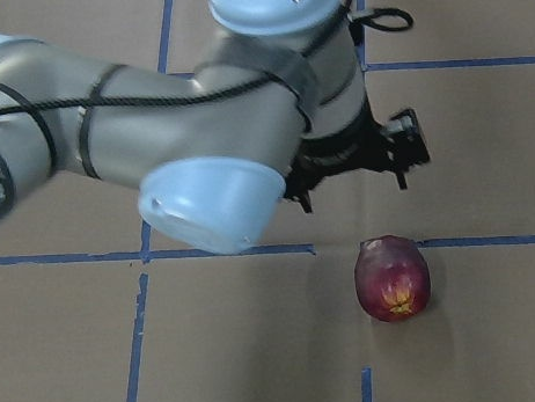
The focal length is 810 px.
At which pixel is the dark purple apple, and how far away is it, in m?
(393, 279), 0.790 m
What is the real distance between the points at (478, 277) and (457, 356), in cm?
9.1
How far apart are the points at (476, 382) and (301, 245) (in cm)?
24.1
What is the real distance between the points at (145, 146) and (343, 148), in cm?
19.2
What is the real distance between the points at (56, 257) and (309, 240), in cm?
28.4
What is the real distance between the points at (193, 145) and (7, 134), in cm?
10.0
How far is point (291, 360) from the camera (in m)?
0.835
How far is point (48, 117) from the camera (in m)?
0.468
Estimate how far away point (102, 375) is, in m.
0.838
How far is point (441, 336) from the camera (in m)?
0.836
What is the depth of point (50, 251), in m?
0.904
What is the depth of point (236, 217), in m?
0.459
